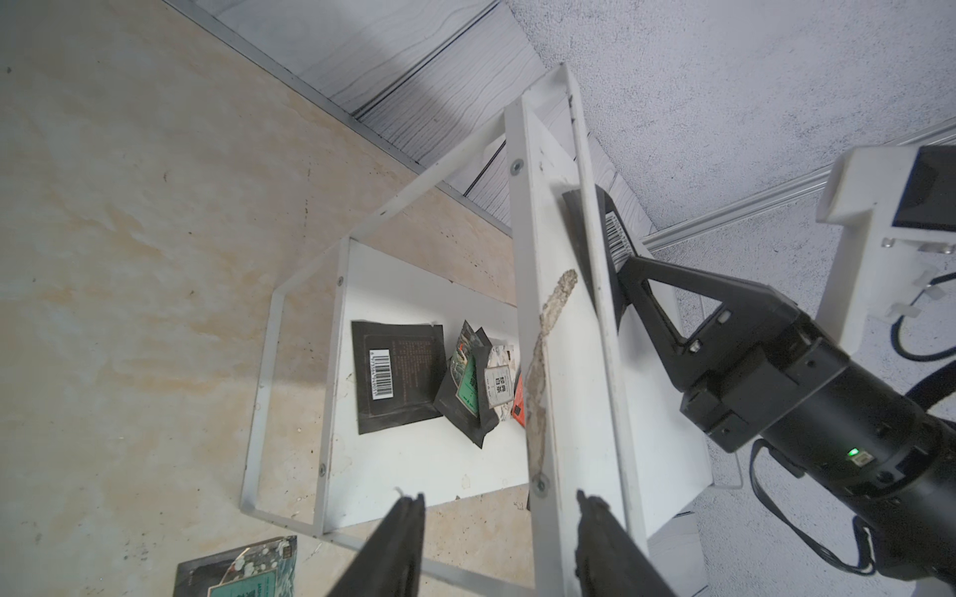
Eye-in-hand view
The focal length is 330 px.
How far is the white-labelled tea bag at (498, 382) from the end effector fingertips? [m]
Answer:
The fingertips are 0.256 metres from the white-labelled tea bag at (498, 382).
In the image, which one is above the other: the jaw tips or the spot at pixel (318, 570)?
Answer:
The jaw tips appear above the spot at pixel (318, 570) in the image.
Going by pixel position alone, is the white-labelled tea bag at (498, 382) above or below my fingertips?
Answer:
In the 2D image, the white-labelled tea bag at (498, 382) is above the fingertips.
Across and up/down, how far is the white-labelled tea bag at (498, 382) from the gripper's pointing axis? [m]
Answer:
To center the white-labelled tea bag at (498, 382) on the tool axis, the gripper moves 0.010 metres right and 0.128 metres down.
